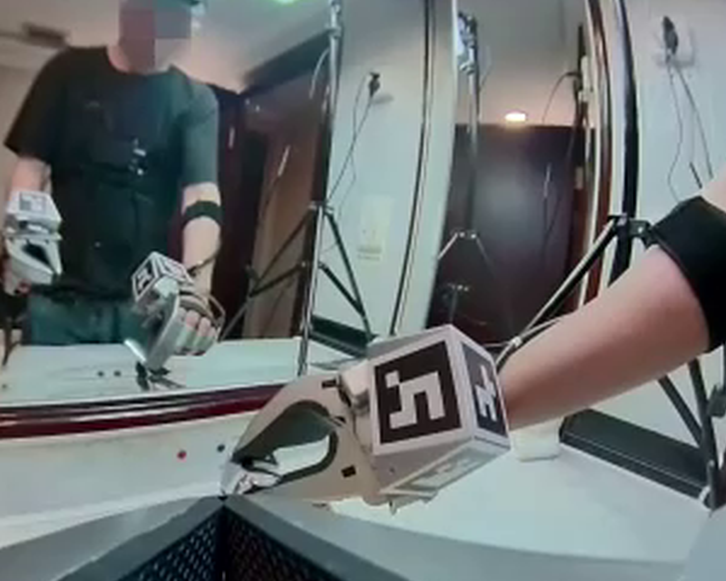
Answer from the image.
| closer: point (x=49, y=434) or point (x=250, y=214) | point (x=49, y=434) |
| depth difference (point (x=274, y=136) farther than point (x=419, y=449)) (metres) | 1.61 |
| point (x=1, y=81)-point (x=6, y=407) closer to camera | point (x=6, y=407) |
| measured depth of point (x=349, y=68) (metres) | 1.19 |
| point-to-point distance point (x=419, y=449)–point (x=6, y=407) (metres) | 0.33 |
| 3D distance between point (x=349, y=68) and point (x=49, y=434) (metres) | 1.33 |
